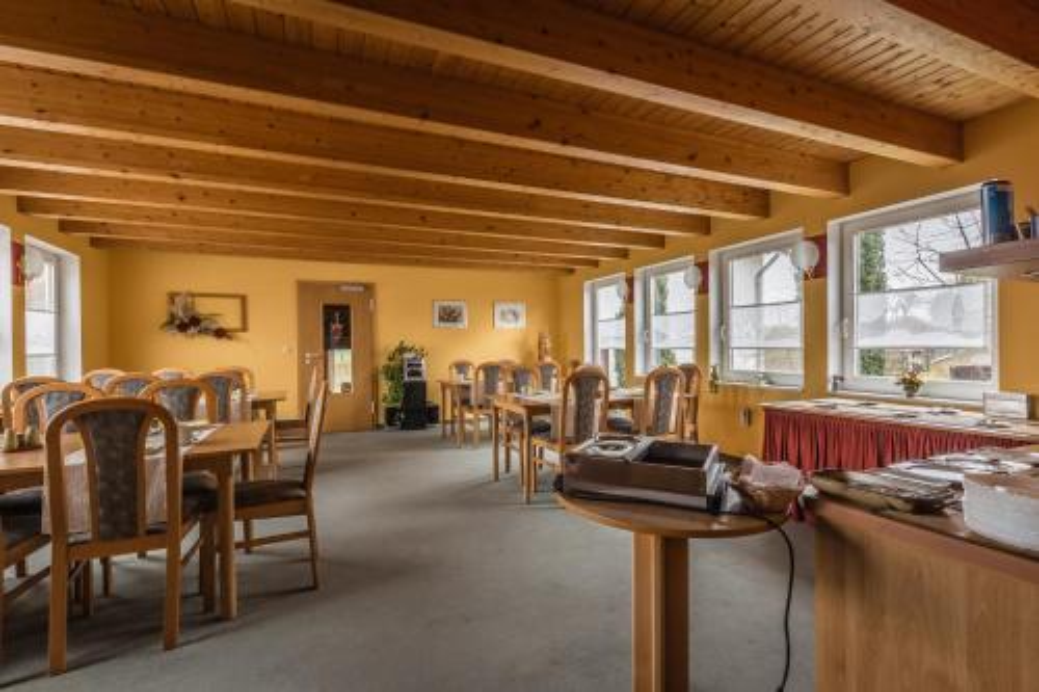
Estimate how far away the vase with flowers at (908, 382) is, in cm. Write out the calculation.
Opposite edges: (910, 367), (910, 398)
Actual size ≈ 19.7 cm
Size in pixels = 398 − 367 = 31 px
Focal length ≈ 520 px
Distance = focal length × actual size / size in pixels = 520 × 19.7 / 31 = 330.5 cm
